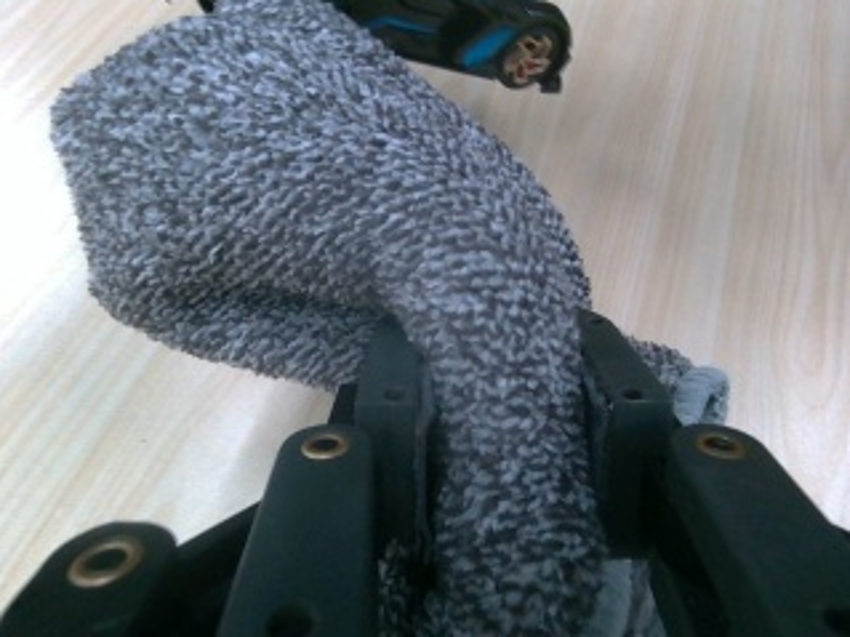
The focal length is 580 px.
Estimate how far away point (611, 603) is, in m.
0.073
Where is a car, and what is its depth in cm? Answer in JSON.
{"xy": [499, 38], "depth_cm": 17.2}
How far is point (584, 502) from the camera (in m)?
0.072
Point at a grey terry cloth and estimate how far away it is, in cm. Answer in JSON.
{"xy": [302, 203], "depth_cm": 7.9}
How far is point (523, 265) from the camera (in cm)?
8.5
